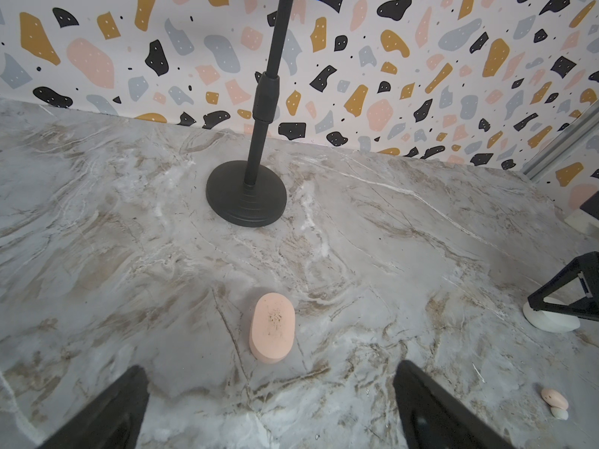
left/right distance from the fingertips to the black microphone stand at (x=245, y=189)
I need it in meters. Left by 0.028 m.
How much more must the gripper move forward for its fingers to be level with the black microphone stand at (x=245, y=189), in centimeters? 27.2 cm.
